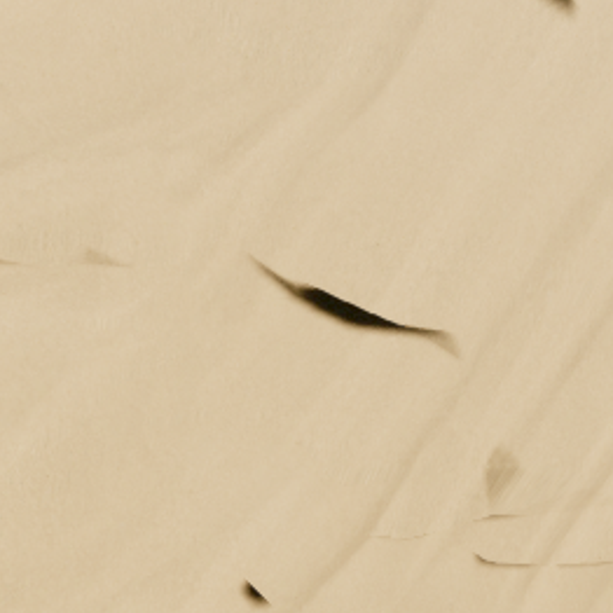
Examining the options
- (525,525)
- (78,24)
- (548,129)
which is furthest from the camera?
(525,525)

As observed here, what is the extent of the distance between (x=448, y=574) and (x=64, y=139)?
556 centimetres

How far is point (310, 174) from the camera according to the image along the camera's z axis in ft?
23.9

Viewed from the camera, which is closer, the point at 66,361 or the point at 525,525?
the point at 66,361

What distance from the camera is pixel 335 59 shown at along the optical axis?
7.50 meters

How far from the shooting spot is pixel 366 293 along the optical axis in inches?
285

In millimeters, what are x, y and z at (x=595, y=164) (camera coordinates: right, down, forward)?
(2855, -1389, 7174)

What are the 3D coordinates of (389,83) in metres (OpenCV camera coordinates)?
(0.86, -2.26, 7.55)

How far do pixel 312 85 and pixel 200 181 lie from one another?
1597 millimetres

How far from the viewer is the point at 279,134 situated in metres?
7.35

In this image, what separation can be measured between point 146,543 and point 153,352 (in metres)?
1.70

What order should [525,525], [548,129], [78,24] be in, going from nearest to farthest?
[78,24] → [548,129] → [525,525]

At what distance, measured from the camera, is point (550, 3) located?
729 cm

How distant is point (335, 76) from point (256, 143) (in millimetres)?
1114

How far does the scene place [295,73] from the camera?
7.51 metres

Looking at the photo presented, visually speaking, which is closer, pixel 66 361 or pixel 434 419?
pixel 66 361

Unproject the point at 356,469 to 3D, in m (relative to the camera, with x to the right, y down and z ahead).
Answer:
(0.52, 1.61, 7.37)

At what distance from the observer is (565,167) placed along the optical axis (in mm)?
7146

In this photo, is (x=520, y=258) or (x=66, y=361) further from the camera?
(x=520, y=258)

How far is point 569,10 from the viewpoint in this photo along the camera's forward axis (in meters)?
7.24

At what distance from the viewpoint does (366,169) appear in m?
7.29

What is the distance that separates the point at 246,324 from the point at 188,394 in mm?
942

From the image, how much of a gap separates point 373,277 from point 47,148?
307 centimetres
